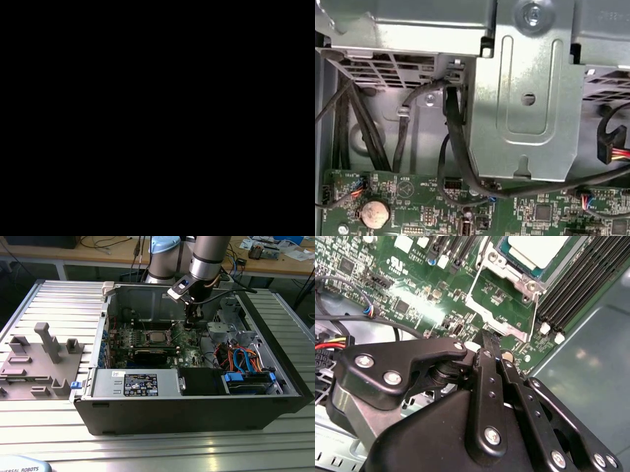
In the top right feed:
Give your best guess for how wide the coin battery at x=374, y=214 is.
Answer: The coin battery at x=374, y=214: about 2.1 centimeters.
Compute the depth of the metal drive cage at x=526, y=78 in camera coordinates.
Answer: The metal drive cage at x=526, y=78 sits about 12.5 centimeters away.
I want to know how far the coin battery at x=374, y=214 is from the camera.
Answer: The coin battery at x=374, y=214 sits about 20.5 centimeters away.
